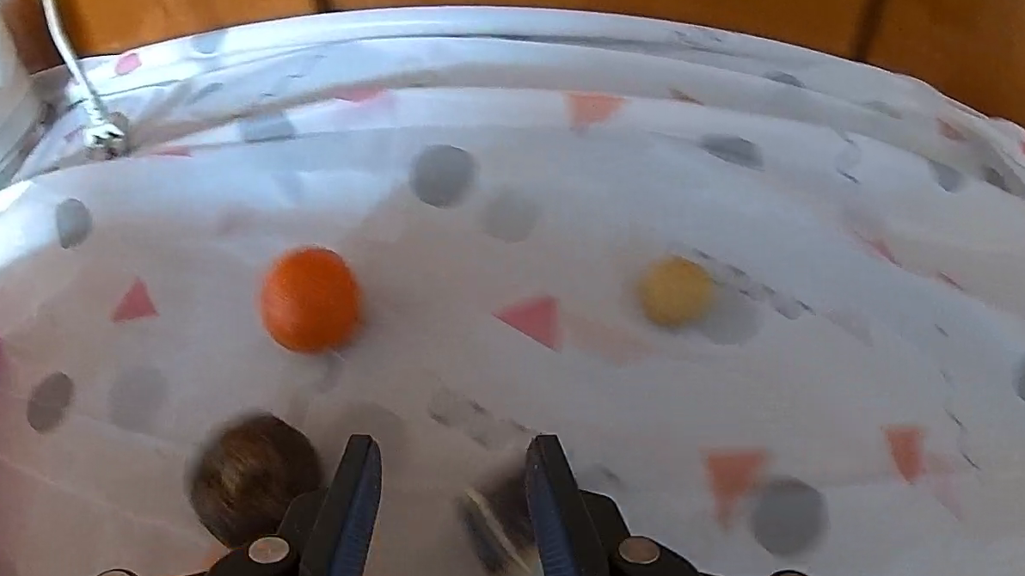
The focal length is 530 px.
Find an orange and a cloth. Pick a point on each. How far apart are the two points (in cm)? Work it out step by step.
Orange: pixel (308, 300), depth ~ 18.0 cm
Cloth: pixel (604, 156), depth ~ 22.7 cm
Offset across the image ~ 13.7 cm
Depth offset = 22.7 - 18.0 = 4.7 cm
Total distance = sqrt(offset across the image**2 + depth offset**2) = sqrt(13.7**2 + 4.7**2) = 14.5 cm
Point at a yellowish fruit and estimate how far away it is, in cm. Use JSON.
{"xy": [676, 288], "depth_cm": 18.3}
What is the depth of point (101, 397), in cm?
19.2
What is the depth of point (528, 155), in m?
0.23
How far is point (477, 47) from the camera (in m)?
0.28
